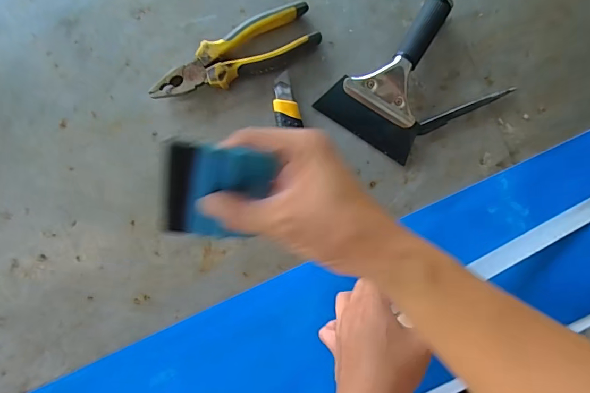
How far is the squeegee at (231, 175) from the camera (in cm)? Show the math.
Endpoints: (165, 170), (280, 170)
Real span ≈ 8.0 cm
Apparent span = 280 - 165 = 115 px
Focal length ≈ 420 px
Distance = focal length * real span / apparent span = 420 * 8.0 / 115 = 29.2 cm
